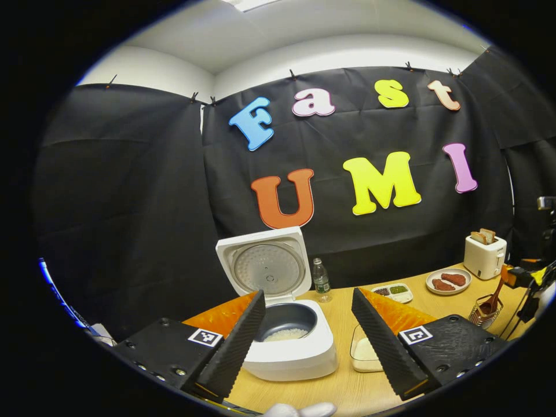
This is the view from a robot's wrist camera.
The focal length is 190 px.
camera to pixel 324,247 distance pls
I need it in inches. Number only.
30.4
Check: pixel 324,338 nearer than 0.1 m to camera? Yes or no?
no
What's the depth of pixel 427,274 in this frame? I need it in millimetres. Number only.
517
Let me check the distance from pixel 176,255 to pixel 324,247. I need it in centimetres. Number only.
66.1
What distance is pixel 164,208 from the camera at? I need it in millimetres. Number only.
717
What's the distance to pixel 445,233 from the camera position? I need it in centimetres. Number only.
58.7
